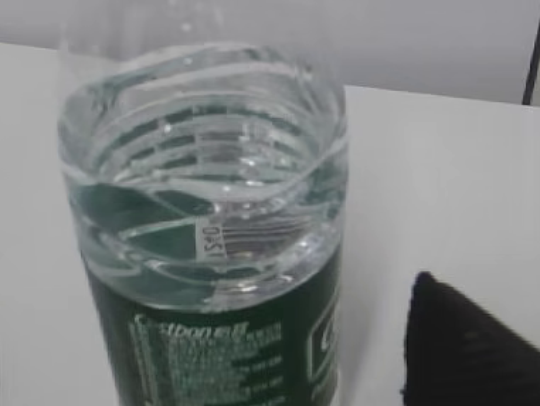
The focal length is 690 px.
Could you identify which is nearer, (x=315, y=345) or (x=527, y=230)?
(x=315, y=345)

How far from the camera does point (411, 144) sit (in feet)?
1.050

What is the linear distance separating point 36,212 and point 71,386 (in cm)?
9.5

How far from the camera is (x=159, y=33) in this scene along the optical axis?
1.244ft

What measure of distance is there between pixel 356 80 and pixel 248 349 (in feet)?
0.834

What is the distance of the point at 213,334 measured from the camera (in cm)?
14.2

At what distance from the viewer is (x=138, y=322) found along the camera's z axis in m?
0.145

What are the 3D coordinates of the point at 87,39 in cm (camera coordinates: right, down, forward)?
(-10.5, -9.5, 39.2)

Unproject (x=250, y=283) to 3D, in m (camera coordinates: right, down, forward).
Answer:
(-0.004, 0.016, 0.138)

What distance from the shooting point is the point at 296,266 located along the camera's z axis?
141 millimetres

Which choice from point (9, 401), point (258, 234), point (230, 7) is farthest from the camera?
point (230, 7)

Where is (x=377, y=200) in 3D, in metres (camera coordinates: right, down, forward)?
(0.044, -0.001, 0.288)

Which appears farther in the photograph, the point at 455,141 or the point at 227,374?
the point at 455,141

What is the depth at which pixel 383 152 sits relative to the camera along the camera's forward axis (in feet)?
1.034

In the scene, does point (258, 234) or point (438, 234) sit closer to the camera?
point (258, 234)

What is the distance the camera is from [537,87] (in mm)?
353

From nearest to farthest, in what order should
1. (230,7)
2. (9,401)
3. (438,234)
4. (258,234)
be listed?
(258,234)
(9,401)
(438,234)
(230,7)

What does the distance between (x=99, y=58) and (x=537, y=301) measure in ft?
0.856

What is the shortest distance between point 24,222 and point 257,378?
0.546 feet

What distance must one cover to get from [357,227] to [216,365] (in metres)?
0.138

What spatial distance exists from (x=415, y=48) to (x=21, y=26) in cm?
22.9

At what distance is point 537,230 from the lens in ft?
0.897

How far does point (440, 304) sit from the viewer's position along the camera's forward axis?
11.0 centimetres
